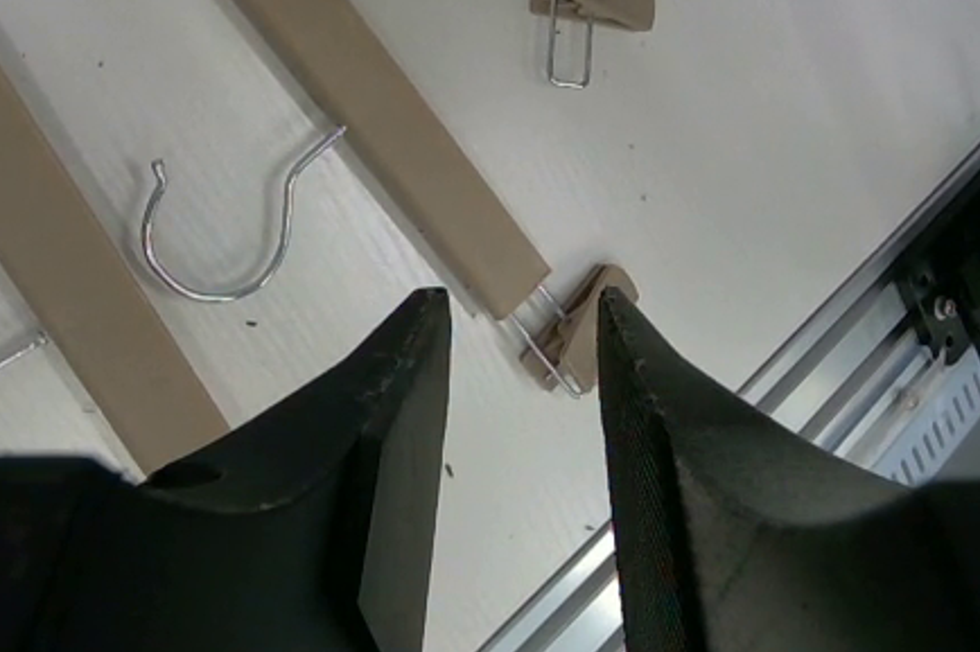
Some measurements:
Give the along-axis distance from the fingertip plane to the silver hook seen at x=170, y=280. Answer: 74 millimetres
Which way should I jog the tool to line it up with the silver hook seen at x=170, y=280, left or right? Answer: left
